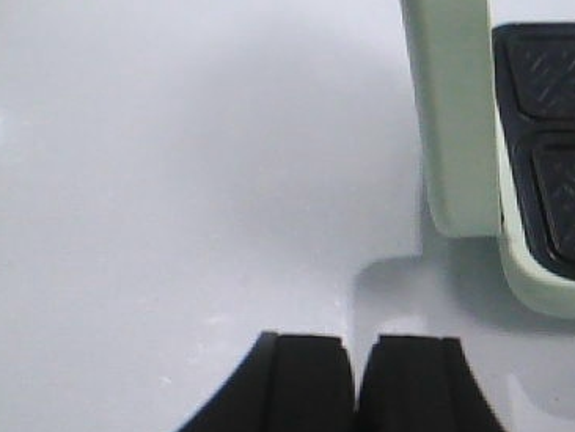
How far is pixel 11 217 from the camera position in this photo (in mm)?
524

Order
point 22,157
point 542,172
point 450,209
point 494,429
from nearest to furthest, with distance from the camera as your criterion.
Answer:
1. point 494,429
2. point 450,209
3. point 542,172
4. point 22,157

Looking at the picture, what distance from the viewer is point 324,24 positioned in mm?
673

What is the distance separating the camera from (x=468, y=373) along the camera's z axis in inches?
4.04

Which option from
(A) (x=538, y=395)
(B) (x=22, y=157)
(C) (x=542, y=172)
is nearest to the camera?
(A) (x=538, y=395)

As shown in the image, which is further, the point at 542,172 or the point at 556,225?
the point at 542,172

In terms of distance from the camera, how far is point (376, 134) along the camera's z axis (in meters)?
0.560

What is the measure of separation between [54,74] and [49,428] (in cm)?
32.8

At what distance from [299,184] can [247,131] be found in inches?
2.85

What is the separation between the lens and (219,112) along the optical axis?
59.2cm

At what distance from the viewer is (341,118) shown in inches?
22.71

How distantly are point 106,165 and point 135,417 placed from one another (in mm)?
208

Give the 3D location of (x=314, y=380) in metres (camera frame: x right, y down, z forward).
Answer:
(0.004, 0.022, 0.103)

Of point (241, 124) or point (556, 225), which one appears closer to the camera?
point (556, 225)

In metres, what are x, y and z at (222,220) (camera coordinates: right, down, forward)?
(-0.042, 0.003, 0.507)

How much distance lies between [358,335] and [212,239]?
0.120 meters

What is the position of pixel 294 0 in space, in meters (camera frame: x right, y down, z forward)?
(0.007, -0.196, 0.705)

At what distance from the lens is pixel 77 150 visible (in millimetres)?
570

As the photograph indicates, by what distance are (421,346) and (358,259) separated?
364 mm

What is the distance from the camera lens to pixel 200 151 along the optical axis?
560mm

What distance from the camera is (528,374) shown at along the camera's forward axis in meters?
0.403

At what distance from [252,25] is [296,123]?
0.145 metres

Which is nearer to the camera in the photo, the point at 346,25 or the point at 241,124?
the point at 241,124
